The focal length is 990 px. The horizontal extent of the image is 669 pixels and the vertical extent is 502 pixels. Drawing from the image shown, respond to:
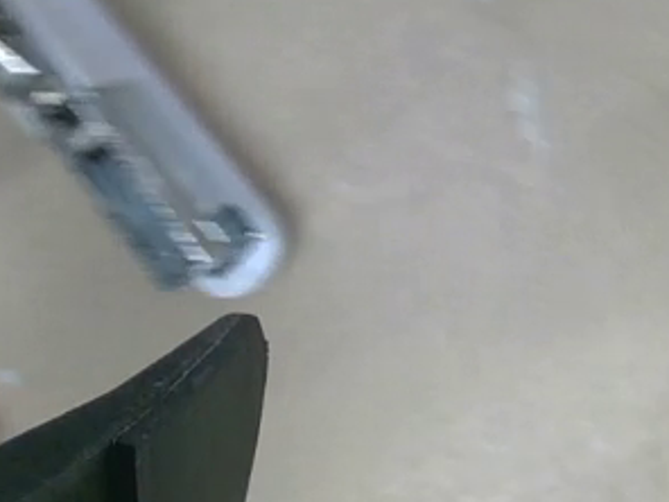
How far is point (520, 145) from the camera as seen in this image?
23.7 cm

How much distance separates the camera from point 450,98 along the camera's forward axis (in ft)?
0.79

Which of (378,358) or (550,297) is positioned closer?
(550,297)

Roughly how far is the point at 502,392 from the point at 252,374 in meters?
0.13

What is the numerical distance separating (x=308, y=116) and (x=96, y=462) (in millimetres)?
175

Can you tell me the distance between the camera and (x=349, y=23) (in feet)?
0.81

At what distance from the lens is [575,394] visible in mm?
247

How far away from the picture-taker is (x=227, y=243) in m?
0.26

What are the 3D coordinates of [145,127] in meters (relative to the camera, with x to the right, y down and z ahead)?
(-0.047, -0.031, 0.259)

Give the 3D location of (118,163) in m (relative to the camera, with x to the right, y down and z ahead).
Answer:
(-0.052, -0.022, 0.252)

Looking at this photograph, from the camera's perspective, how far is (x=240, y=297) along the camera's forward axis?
0.920ft

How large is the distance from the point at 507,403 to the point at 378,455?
42 millimetres

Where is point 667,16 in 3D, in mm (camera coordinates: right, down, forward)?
(76, -53, 215)

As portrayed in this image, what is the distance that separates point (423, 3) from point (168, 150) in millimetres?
75

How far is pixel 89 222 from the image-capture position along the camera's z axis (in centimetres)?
29.6

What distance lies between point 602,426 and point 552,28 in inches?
3.99

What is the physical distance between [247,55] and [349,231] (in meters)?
0.05

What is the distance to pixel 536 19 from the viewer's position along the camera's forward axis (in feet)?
0.75

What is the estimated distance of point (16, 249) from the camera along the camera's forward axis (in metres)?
0.31

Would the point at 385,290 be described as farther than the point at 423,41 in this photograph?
Yes
